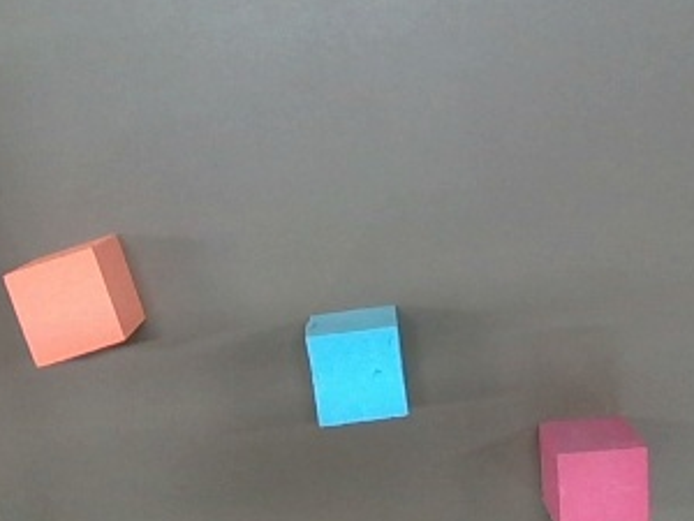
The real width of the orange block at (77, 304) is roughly 7.4 cm.
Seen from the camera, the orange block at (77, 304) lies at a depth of 55.5 cm.
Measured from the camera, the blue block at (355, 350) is 55.8 cm away.
